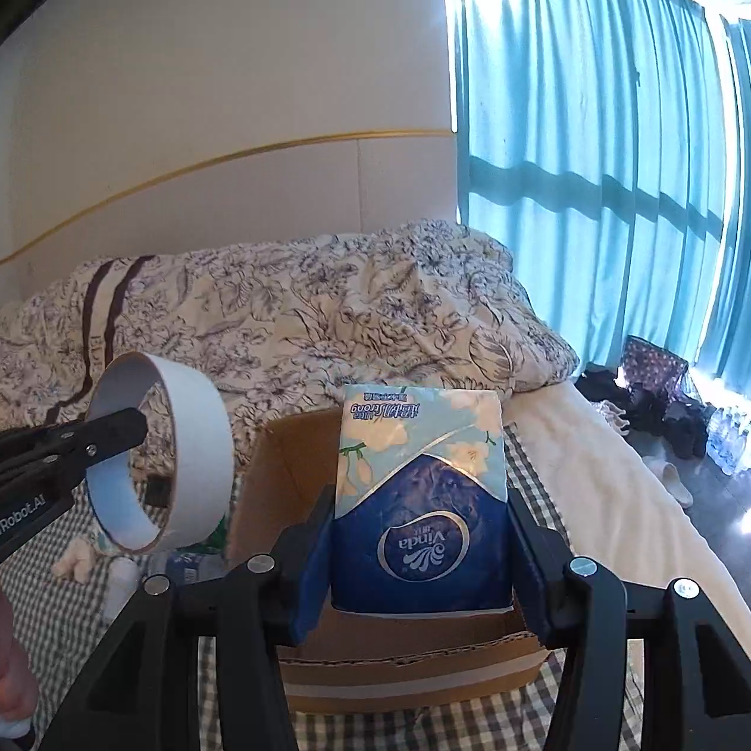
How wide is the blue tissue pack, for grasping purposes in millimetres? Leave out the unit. 49
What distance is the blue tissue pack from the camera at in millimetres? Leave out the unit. 98
